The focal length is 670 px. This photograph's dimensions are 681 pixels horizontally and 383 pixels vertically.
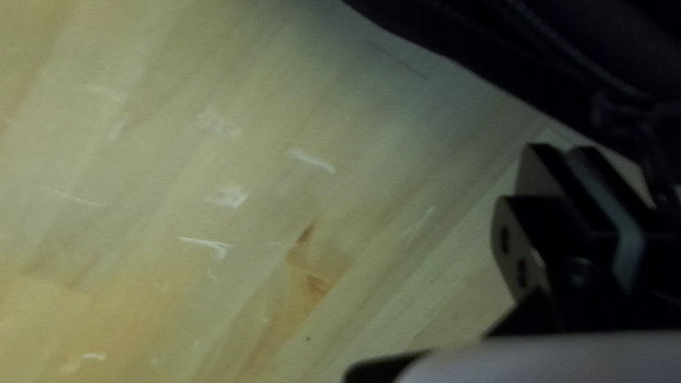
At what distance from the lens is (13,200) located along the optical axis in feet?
0.719

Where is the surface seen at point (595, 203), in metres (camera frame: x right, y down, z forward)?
(0.053, 0.002, 0.144)

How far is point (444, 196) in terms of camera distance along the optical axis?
27.2 centimetres

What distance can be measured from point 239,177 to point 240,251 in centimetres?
3.4

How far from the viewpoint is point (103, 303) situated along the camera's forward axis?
25.3 centimetres

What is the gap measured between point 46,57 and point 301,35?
0.260ft

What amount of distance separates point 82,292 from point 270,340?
0.083 m

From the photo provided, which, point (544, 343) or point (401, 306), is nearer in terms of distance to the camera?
point (544, 343)

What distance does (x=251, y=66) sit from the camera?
218 mm

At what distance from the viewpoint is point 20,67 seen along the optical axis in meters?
0.196

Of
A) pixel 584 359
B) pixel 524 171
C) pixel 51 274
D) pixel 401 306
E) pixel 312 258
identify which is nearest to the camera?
pixel 584 359

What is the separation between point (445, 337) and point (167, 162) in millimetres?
163

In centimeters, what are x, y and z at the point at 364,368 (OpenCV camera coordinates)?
(0.4, 3.0, 11.4)

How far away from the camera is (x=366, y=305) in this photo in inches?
11.55

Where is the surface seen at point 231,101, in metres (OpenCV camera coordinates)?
(-0.037, -0.030, 0.222)

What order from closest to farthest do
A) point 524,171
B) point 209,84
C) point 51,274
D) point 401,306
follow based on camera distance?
point 524,171 < point 209,84 < point 51,274 < point 401,306

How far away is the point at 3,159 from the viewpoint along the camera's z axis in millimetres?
210

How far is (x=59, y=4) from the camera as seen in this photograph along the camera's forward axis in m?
0.190

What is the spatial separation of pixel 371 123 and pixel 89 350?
145mm

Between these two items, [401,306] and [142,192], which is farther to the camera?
[401,306]

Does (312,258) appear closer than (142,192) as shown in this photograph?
No

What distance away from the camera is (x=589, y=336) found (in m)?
0.097

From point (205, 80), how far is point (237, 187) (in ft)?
0.145
